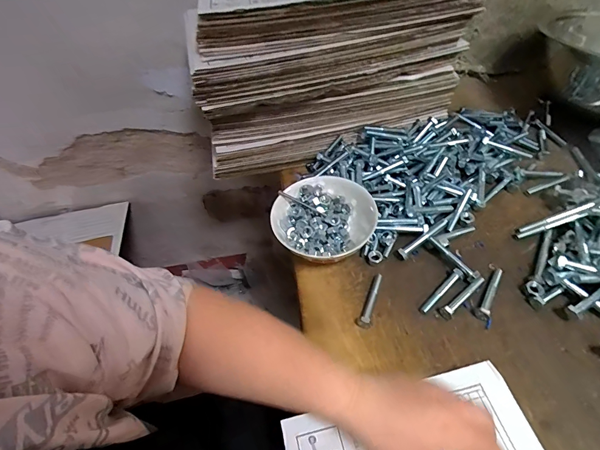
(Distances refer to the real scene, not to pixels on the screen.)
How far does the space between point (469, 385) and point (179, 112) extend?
0.707 meters

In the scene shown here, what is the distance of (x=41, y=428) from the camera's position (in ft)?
0.494

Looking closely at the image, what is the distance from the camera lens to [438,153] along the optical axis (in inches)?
20.10

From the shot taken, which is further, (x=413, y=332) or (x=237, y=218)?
(x=237, y=218)

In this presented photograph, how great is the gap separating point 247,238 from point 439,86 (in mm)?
676

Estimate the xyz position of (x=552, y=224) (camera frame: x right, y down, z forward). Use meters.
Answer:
(0.323, -0.001, 0.440)

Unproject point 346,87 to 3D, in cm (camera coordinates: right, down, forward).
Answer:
(6.8, -20.1, 50.4)

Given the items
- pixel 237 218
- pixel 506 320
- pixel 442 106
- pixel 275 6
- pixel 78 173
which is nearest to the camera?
pixel 506 320

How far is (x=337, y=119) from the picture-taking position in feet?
1.774

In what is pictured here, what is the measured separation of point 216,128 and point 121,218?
0.585 m

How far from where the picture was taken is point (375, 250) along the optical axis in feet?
1.483

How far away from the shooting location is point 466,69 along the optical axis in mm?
727

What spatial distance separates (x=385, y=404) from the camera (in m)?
0.261

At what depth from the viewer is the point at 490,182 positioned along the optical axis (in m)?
0.515

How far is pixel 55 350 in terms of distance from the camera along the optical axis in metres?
0.172

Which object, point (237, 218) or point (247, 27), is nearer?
point (247, 27)

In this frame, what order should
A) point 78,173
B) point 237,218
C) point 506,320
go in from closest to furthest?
point 506,320 < point 78,173 < point 237,218

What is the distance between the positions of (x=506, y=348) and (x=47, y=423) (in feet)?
1.303

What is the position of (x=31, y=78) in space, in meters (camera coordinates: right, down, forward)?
(-0.460, -0.252, 0.590)

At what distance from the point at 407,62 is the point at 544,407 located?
45.0cm

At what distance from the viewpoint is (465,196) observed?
0.472 m

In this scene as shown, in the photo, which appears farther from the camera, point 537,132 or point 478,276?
point 537,132

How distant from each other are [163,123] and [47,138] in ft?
0.816
